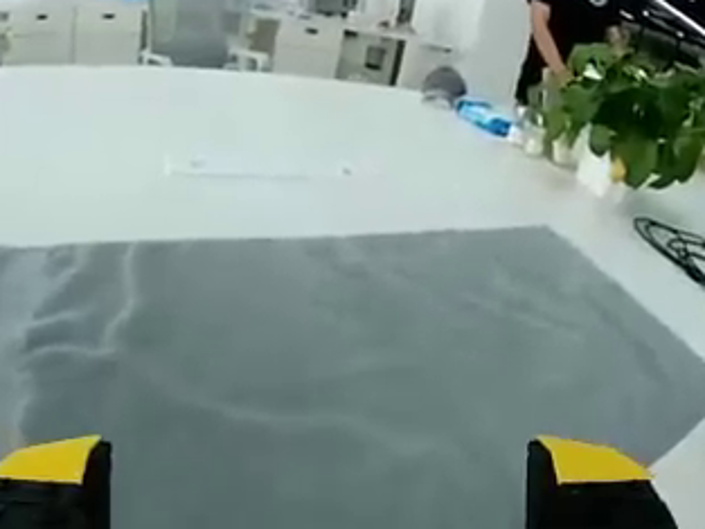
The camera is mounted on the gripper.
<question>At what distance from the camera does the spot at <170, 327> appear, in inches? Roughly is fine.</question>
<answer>13 inches</answer>
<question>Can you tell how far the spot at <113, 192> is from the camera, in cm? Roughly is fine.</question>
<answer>45 centimeters</answer>
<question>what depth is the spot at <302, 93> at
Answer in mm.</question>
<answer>901 millimeters</answer>
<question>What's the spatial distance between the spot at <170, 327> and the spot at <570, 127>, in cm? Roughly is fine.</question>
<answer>79 centimeters</answer>
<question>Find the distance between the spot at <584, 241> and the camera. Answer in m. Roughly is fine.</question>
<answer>0.60 meters</answer>
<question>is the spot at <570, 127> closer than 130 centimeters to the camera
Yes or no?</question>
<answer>yes</answer>
